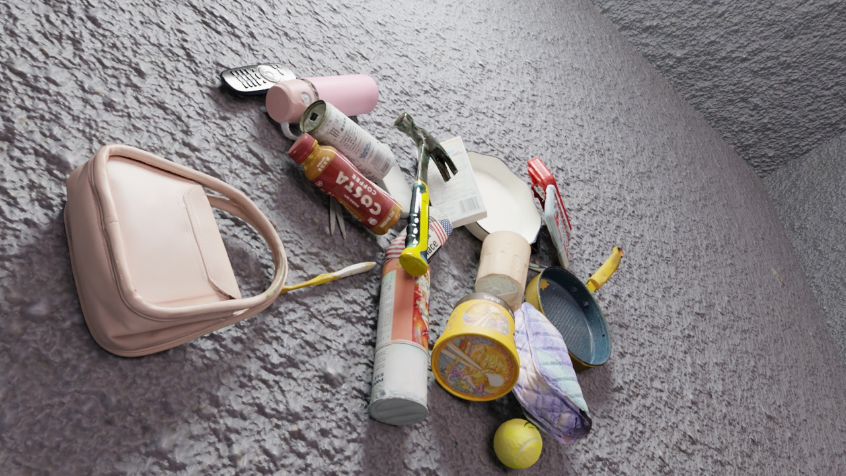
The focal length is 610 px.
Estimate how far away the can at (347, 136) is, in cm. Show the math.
Opposite edges: (305, 110), (390, 170)
True size across the view ~ 15.2 cm
Size in pixels = sqrt((390 - 305)**2 + (170 - 110)**2) = 104 px
Distance = focal length * true size / size in pixels = 610 * 15.2 / 104 = 89.2 cm
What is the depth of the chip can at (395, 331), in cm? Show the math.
Opposite edges: (395, 258), (393, 424)
True size across the view ~ 21.4 cm
Size in pixels = sqrt((395 - 393)**2 + (424 - 258)**2) = 166 px
Distance = focal length * true size / size in pixels = 610 * 21.4 / 166 = 78.6 cm
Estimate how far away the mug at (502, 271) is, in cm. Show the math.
Opposite edges: (523, 237), (509, 307)
True size across the view ~ 12.0 cm
Size in pixels = sqrt((523 - 509)**2 + (307 - 237)**2) = 71 px
Distance = focal length * true size / size in pixels = 610 * 12.0 / 71 = 103.1 cm
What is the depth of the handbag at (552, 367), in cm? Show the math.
Opposite edges: (522, 303), (571, 444)
True size across the view ~ 22.2 cm
Size in pixels = sqrt((571 - 522)**2 + (444 - 303)**2) = 149 px
Distance = focal length * true size / size in pixels = 610 * 22.2 / 149 = 90.9 cm
